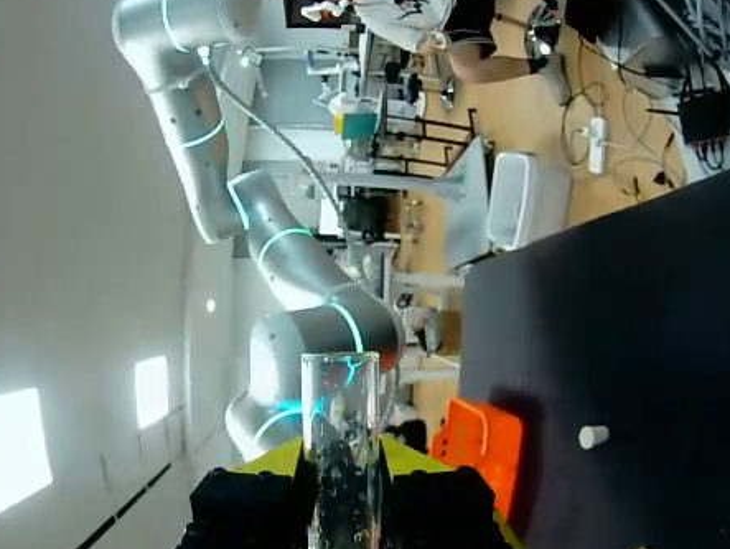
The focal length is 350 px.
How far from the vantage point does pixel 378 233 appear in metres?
4.031

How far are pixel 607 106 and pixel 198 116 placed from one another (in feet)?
4.626

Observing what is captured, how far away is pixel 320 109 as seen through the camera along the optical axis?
570.0 centimetres

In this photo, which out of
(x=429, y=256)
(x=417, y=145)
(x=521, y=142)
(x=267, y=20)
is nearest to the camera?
(x=521, y=142)

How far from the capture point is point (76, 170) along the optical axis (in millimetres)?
1618

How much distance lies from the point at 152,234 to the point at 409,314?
248.6 cm

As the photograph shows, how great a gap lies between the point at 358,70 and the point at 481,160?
2953 millimetres

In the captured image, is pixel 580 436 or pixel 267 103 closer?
pixel 580 436

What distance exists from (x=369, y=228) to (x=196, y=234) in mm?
2007

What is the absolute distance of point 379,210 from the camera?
398.7 centimetres

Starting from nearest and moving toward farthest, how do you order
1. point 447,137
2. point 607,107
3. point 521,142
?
1. point 607,107
2. point 521,142
3. point 447,137

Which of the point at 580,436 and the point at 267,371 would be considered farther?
the point at 267,371

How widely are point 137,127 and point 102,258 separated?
1.181m

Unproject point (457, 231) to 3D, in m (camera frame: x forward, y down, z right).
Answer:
(2.495, -0.319, 0.675)

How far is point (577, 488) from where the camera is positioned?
274 mm

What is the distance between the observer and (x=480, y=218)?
2.118 metres

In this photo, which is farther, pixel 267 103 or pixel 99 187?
pixel 267 103

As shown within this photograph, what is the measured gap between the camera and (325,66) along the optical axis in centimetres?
455.0

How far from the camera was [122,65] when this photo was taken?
6.167 ft

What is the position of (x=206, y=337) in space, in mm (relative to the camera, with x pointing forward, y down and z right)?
(4074, 772, -2003)

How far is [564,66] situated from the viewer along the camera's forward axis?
1.255 m

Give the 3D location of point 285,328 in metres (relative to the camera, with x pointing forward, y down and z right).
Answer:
(0.401, 0.064, -0.093)

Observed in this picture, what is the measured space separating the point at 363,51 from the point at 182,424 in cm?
433.8
